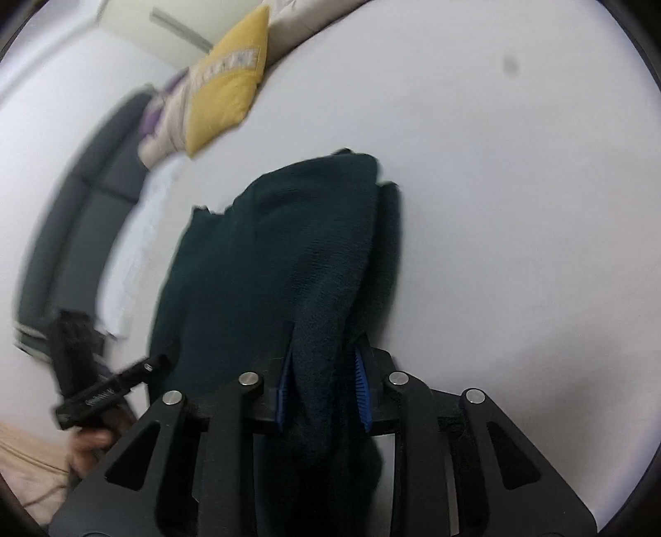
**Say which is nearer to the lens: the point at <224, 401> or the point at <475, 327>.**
the point at <224, 401>

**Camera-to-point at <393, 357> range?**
107 mm

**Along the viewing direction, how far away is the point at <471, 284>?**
95 mm

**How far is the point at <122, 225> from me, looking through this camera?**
1178 mm

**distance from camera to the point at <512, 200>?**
91 mm

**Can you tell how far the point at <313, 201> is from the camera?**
136 mm

